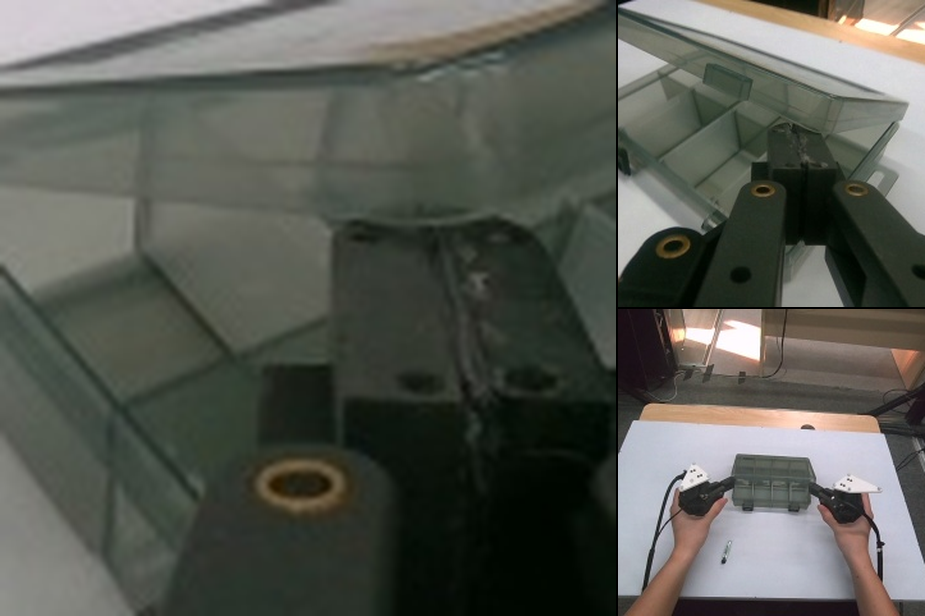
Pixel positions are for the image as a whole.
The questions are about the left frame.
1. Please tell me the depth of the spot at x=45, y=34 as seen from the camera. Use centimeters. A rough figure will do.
30 centimeters.
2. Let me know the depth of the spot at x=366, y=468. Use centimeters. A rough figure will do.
7 centimeters.
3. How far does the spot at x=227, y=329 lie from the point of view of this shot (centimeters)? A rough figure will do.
23 centimeters.
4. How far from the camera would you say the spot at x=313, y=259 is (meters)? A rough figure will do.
0.21 meters.
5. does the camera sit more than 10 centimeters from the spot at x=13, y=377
Yep.
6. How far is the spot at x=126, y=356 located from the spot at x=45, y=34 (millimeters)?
117 millimeters.
